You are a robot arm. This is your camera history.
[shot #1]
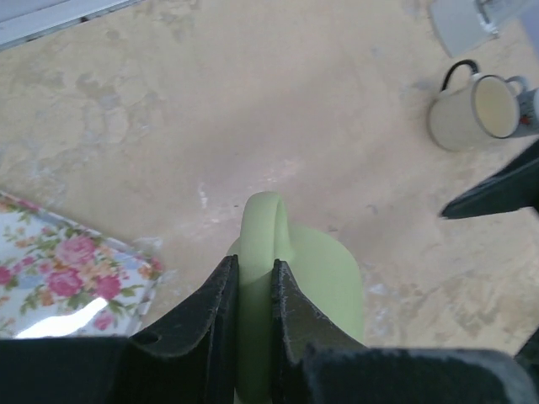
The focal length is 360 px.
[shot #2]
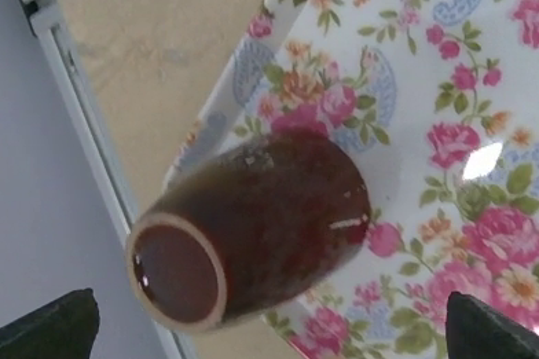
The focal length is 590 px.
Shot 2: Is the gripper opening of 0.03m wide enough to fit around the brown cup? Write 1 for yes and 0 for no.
0
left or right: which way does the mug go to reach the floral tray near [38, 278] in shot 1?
left
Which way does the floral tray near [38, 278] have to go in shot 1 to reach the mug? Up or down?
up
